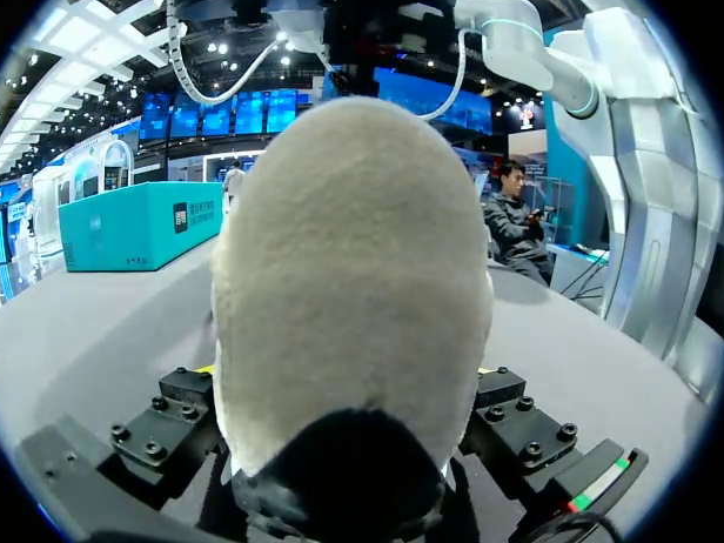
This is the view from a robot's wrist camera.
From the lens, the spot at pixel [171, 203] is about 32.4 centimetres away.
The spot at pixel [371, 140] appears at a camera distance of 5.4 centimetres.
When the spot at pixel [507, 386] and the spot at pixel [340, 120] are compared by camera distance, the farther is the spot at pixel [507, 386].
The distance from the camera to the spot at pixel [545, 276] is 115.9 centimetres.
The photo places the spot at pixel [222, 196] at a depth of 58.8 centimetres.
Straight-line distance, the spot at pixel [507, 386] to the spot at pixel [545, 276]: 148.7 centimetres.
